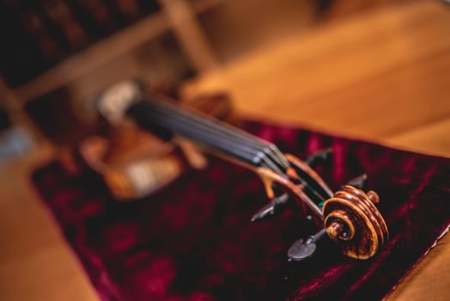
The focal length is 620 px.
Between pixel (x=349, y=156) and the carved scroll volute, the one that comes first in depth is the carved scroll volute.
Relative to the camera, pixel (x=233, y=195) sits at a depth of 0.64 m.
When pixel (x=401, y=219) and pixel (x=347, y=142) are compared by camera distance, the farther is pixel (x=347, y=142).
